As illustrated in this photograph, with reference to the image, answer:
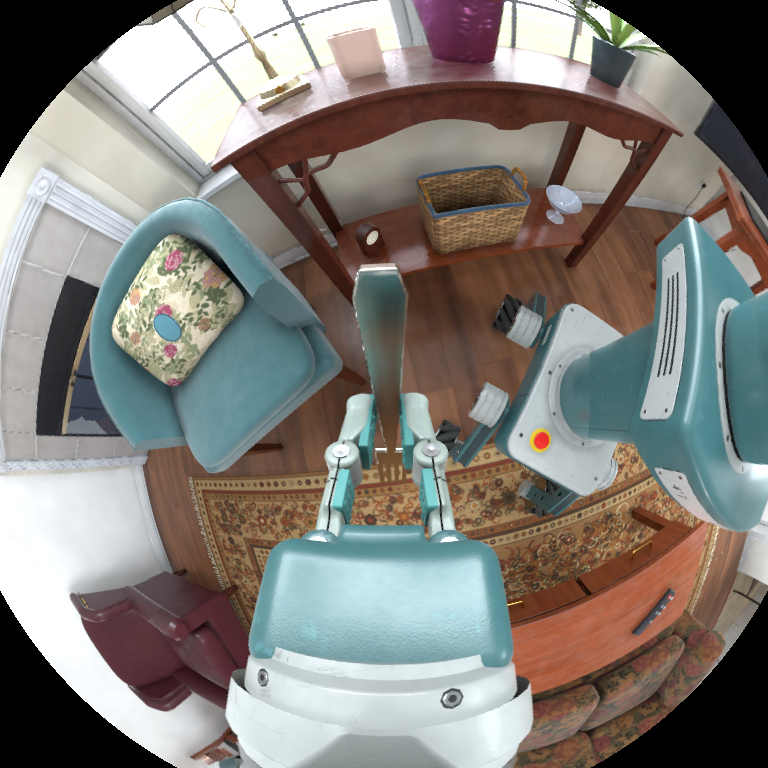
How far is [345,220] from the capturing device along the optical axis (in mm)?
977

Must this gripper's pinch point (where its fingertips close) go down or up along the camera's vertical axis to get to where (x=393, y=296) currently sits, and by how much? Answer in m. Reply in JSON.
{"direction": "up", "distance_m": 0.045}

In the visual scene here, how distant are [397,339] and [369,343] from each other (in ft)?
0.034

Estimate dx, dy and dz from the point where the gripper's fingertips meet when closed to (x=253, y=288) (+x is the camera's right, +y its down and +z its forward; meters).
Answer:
(-0.236, -0.188, 0.291)

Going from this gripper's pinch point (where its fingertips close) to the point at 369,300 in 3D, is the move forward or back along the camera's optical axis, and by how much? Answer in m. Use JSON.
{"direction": "back", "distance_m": 0.038}

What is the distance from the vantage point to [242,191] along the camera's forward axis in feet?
2.164

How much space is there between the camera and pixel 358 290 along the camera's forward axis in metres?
0.078

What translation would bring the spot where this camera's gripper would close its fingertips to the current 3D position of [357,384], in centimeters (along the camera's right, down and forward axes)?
(-10.4, -1.5, 89.5)

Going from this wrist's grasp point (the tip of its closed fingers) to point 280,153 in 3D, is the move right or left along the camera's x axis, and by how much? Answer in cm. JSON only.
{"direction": "left", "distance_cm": 17.8}

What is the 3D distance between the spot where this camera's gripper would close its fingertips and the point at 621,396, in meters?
0.319

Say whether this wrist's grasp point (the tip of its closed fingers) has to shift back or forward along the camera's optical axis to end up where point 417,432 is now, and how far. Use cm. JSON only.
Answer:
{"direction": "back", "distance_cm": 1.9}

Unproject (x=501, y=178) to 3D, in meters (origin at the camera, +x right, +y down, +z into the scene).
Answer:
(0.401, -0.702, 0.641)

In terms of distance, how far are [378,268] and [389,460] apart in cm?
13.4

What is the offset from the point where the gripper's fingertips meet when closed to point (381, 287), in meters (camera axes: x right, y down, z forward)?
(-0.002, -0.047, -0.042)

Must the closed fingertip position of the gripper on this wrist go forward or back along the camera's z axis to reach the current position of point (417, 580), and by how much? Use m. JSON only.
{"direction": "back", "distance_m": 0.075}

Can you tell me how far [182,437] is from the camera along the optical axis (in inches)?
23.91

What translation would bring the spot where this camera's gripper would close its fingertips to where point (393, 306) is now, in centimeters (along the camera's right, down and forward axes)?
(0.1, -4.2, -3.6)

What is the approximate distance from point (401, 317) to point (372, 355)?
20 mm

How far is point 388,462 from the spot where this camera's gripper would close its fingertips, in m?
0.070

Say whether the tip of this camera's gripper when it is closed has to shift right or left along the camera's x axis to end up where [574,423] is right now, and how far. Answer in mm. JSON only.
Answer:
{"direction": "right", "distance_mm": 345}
